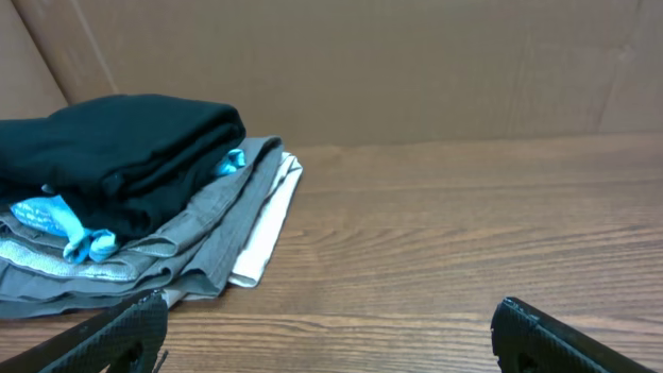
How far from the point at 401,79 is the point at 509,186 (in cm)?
23.3

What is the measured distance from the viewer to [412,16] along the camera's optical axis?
0.501 meters

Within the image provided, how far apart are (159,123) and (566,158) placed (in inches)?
21.81

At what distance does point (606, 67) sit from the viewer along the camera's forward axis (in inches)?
20.56

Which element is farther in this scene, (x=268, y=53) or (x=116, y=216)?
(x=268, y=53)

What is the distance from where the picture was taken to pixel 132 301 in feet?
0.270

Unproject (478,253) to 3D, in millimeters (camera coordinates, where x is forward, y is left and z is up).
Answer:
(350, -150, -68)

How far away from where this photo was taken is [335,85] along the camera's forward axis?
0.565 m

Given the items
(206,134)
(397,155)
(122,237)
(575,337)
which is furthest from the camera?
(397,155)

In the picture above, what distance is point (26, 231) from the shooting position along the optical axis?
12.63 inches

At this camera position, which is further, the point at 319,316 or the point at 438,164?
the point at 438,164

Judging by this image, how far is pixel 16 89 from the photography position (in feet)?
1.820

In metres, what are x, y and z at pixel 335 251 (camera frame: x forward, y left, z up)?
(0.371, -0.004, -0.070)

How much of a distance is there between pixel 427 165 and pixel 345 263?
24.5 centimetres

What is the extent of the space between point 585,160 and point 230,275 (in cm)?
51.6

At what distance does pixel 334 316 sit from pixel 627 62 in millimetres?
581

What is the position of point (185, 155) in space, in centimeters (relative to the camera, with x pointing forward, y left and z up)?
(34.6, 14.7, 3.1)

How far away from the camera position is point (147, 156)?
31.5cm

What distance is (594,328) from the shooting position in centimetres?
26.5

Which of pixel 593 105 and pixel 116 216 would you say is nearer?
pixel 116 216

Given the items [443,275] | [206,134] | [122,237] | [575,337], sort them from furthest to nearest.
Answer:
[206,134], [443,275], [122,237], [575,337]

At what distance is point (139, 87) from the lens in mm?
597

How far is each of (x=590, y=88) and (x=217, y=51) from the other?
597 millimetres
